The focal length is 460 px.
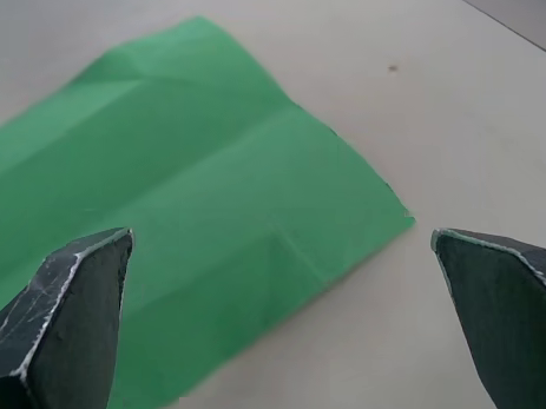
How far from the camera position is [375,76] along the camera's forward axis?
0.218 meters

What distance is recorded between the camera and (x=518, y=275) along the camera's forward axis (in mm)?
76

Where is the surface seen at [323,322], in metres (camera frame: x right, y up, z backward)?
(0.017, -0.040, -0.157)

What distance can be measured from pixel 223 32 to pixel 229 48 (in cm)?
1.3

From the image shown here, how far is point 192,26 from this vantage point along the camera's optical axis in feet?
0.761

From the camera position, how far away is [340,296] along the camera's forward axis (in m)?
0.162

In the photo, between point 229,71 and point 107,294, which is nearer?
point 107,294

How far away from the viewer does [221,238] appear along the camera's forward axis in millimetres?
172

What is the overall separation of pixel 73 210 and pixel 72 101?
5.8cm

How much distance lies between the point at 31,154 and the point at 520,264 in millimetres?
191

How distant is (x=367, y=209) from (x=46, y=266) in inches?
5.04

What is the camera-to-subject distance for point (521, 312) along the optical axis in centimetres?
7.5

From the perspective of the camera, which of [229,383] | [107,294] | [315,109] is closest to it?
[107,294]

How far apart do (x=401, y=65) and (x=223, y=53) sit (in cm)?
8.6

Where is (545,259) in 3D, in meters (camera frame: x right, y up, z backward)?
(0.044, -0.009, -0.076)

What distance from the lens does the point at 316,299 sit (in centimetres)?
16.1

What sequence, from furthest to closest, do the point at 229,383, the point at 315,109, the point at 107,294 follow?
the point at 315,109 > the point at 229,383 > the point at 107,294

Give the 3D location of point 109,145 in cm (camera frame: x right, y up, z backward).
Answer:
(-7.1, 2.6, -19.6)

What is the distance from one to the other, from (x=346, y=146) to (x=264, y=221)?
1.92 inches

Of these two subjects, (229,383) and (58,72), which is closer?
(229,383)

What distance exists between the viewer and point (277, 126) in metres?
0.200

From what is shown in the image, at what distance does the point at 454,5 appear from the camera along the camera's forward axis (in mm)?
246
